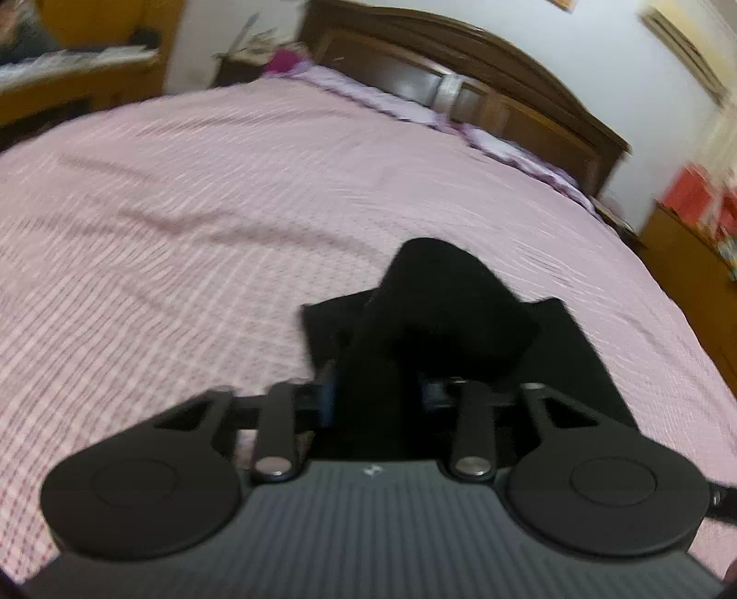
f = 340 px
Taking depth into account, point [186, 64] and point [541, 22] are 2.36 m apart.
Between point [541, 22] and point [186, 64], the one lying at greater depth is point [186, 64].
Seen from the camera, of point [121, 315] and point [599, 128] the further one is point [599, 128].
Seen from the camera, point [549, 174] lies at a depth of 1.34 m.
